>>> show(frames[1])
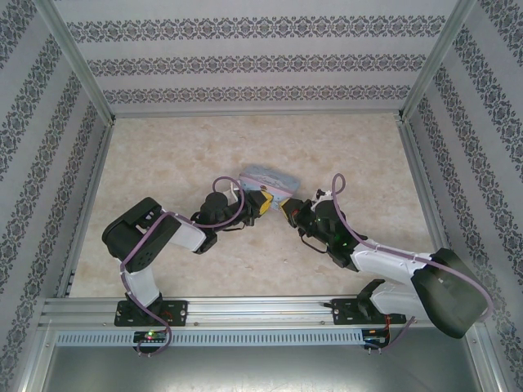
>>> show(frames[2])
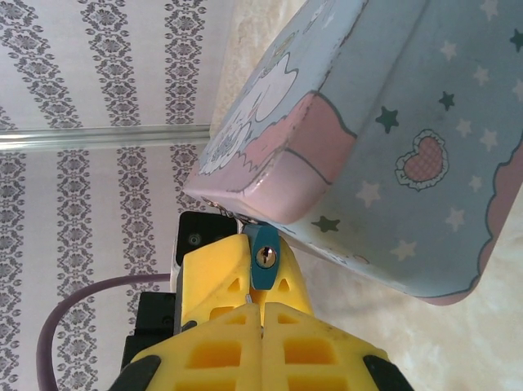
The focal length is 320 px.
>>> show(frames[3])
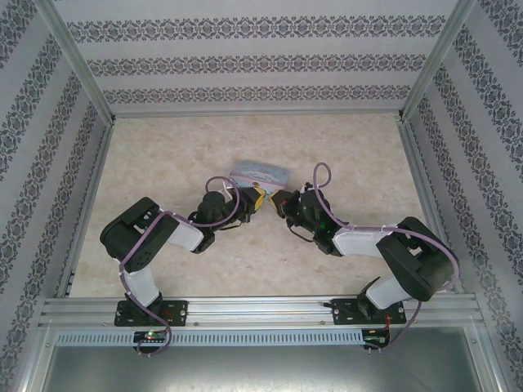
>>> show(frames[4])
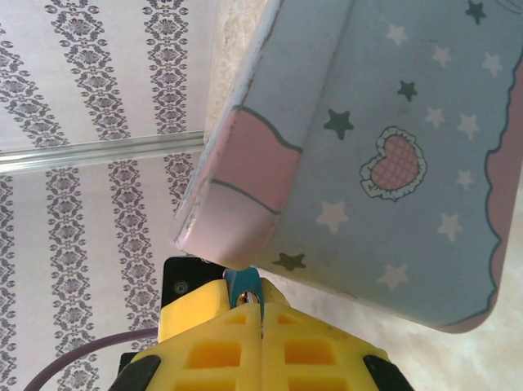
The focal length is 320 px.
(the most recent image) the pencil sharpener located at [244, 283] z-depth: 11.1 cm
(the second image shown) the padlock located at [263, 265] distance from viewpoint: 12.5 cm
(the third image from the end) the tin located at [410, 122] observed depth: 8.4 cm
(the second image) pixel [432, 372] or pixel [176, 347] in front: pixel [176, 347]
